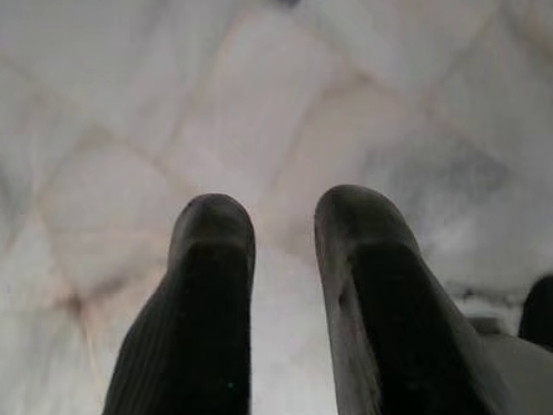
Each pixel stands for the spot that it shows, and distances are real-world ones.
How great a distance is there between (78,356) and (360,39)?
57.4 centimetres

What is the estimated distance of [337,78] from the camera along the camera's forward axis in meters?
0.665

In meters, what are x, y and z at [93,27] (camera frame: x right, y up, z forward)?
(-0.272, 0.267, 0.722)

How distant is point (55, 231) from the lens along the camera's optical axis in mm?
678

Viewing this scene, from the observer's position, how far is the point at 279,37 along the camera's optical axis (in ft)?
2.229

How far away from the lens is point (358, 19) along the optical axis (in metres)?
0.679

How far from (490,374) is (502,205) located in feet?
2.108

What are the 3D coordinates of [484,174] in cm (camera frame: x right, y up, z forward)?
(26.3, 4.3, 65.3)

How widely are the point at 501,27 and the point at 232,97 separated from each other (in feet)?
1.190

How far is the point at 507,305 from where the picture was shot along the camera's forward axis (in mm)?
649

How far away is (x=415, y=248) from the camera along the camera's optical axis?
8.1 cm

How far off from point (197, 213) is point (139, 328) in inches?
1.16

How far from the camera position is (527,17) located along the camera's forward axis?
26.27 inches

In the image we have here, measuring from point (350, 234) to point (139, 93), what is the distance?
655 mm

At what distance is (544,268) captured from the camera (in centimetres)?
64.8

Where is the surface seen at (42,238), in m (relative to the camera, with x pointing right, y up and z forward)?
(-0.324, -0.043, 0.678)

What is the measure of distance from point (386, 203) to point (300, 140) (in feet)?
1.892

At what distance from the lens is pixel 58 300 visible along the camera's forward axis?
2.214 ft
